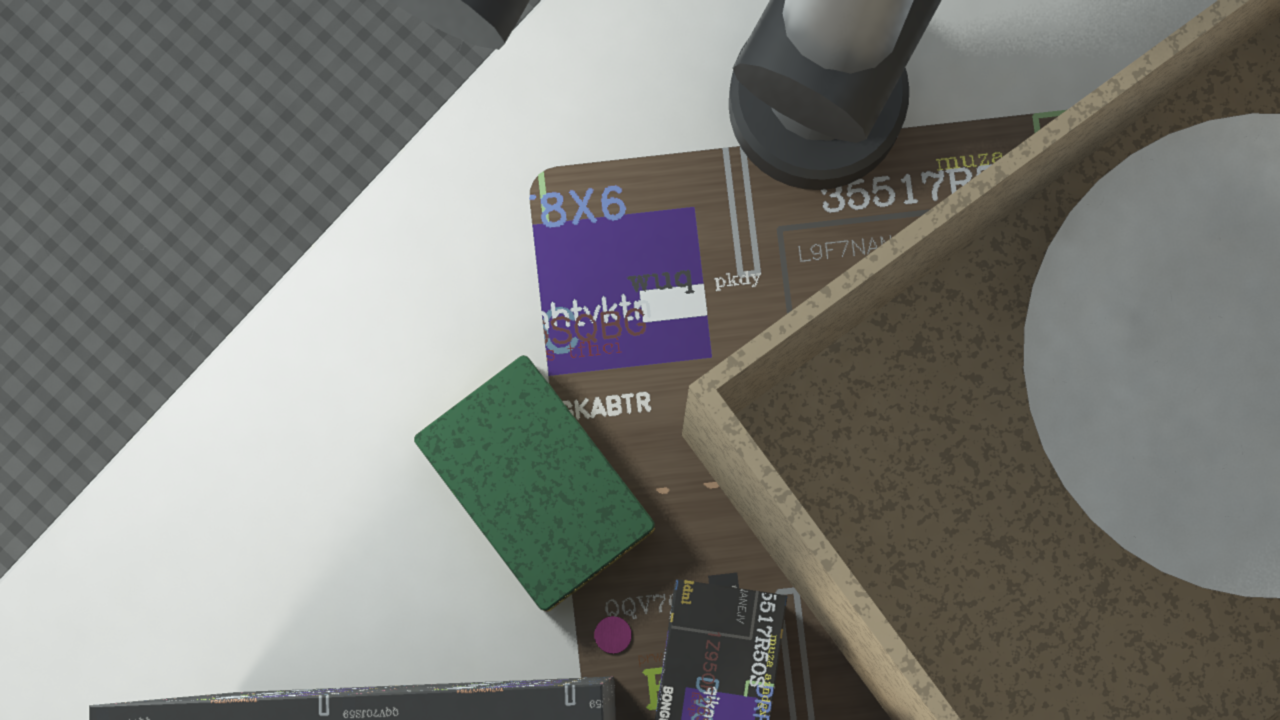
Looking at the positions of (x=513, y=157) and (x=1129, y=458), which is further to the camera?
(x=513, y=157)

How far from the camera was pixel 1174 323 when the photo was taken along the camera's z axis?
1.108m

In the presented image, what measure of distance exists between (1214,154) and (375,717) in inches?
19.80

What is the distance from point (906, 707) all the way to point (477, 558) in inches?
9.94

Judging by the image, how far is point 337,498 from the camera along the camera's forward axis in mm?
1181

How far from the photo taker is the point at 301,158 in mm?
1982

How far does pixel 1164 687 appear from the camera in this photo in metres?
1.164

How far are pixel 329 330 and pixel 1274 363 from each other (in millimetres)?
475

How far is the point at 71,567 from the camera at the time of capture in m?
1.177

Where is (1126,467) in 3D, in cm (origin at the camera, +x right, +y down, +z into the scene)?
(23.3, 5.1, 109.7)

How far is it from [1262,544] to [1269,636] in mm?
104

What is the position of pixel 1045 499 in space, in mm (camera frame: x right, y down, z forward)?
(208, 72, 1176)

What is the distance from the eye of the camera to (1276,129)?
3.592ft

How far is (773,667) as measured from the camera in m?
1.072

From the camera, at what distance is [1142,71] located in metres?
0.982

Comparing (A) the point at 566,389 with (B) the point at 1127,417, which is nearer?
(B) the point at 1127,417
